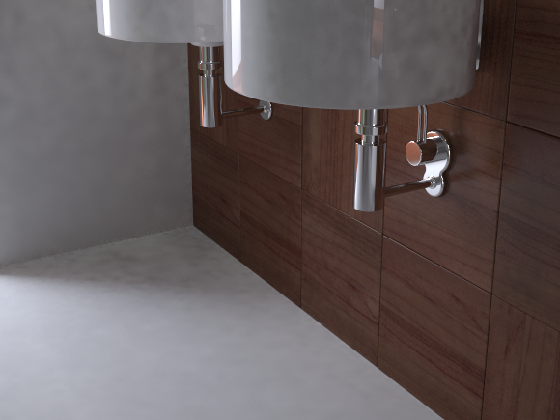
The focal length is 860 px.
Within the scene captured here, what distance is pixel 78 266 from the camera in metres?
2.38

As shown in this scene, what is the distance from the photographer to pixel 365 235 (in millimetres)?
1847

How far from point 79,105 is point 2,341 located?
69 centimetres

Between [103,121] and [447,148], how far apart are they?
118 centimetres

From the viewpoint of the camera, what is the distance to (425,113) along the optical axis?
153cm

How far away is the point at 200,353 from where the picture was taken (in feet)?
6.43

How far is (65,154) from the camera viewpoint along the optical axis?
2375 mm

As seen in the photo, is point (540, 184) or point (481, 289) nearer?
point (540, 184)

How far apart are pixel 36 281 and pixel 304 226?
2.51 ft

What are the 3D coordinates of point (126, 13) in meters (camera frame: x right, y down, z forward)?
(-0.32, -0.41, 1.75)

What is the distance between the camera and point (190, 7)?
1.72 meters

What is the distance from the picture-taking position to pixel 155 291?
2250 millimetres

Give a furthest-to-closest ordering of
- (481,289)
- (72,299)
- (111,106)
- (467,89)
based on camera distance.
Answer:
1. (111,106)
2. (72,299)
3. (481,289)
4. (467,89)

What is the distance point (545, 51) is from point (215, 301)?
1150mm

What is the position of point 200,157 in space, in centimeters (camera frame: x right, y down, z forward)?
(-24, -15, 253)

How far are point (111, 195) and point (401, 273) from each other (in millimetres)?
1049

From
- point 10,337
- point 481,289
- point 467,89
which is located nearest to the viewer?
point 467,89

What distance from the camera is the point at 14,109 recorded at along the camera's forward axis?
226 centimetres

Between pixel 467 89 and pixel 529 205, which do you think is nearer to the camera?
pixel 467 89

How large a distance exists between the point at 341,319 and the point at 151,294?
0.53 m

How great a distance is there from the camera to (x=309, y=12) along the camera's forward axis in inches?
47.2

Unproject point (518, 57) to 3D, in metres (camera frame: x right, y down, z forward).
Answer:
(0.38, -0.25, 1.37)
